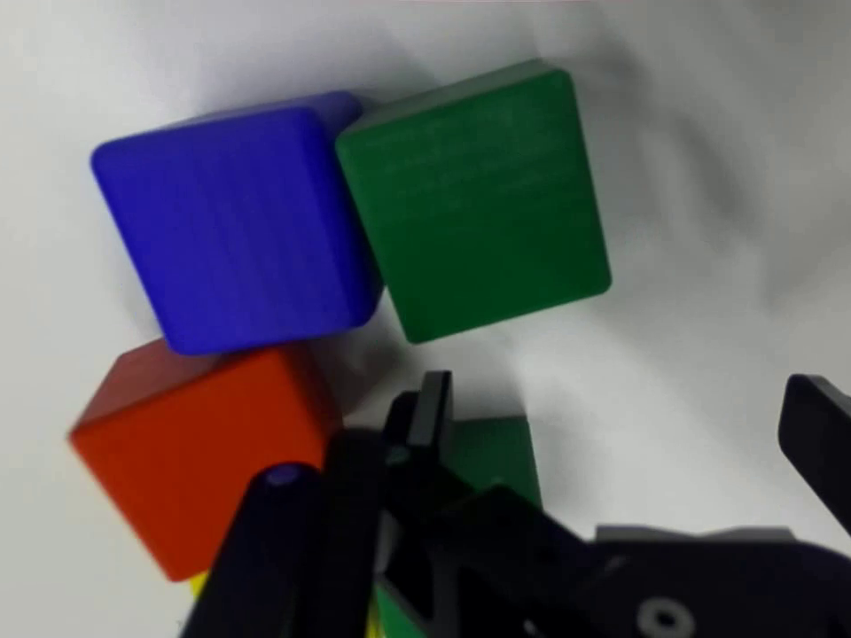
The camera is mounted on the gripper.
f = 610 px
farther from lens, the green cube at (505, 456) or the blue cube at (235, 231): green cube
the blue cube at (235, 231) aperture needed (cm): 5.0
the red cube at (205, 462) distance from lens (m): 0.156
